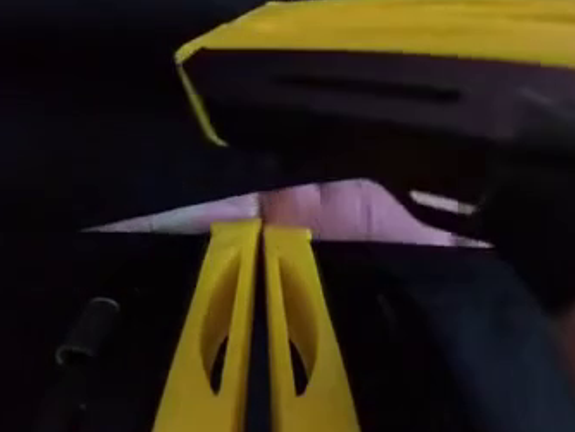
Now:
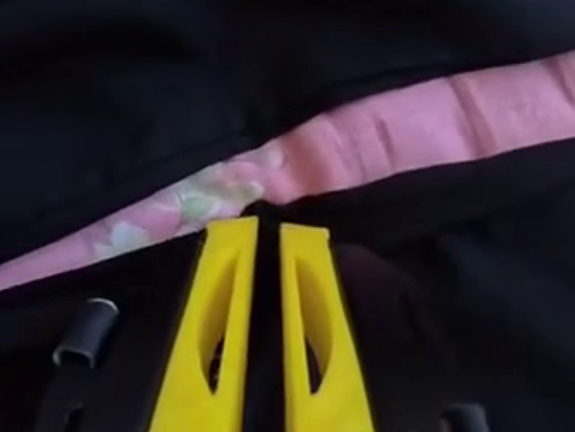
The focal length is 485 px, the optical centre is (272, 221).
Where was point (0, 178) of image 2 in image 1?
out of view
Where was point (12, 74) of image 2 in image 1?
out of view
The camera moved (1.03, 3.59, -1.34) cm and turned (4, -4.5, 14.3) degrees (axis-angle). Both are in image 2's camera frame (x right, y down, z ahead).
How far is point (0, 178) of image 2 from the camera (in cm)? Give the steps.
Same point in image 1: out of view, so can't triangulate
Estimated depth ≈ 16.5 cm
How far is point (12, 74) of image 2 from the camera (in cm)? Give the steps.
Same point in image 1: out of view, so can't triangulate
Estimated depth ≈ 16.4 cm
